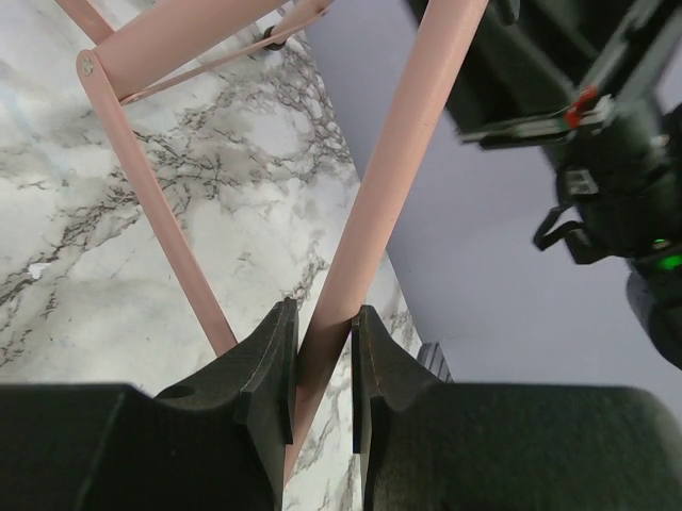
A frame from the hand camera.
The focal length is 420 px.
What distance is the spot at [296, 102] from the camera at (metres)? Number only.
0.414

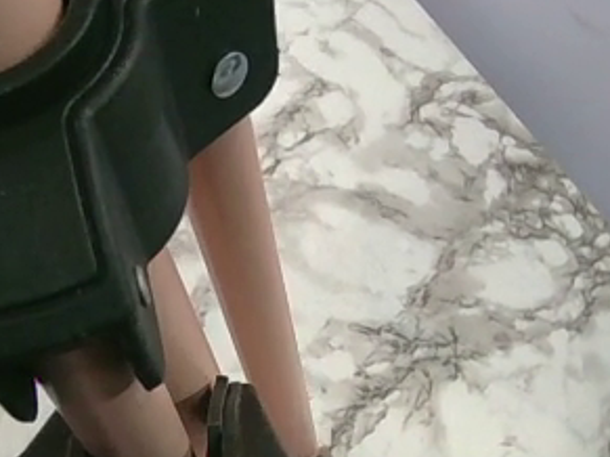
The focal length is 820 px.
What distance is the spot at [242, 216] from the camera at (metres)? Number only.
0.136

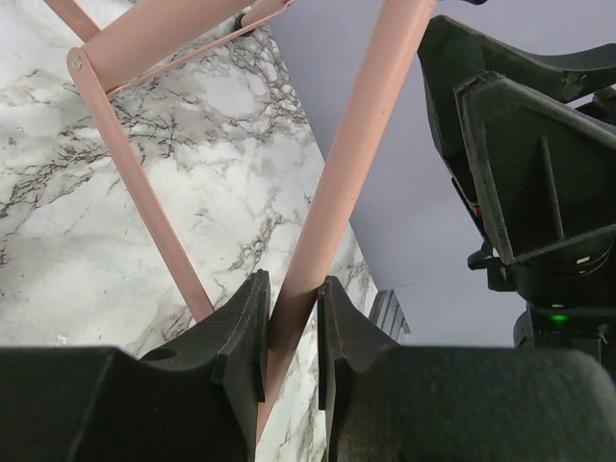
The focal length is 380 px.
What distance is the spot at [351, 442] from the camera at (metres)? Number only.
0.061

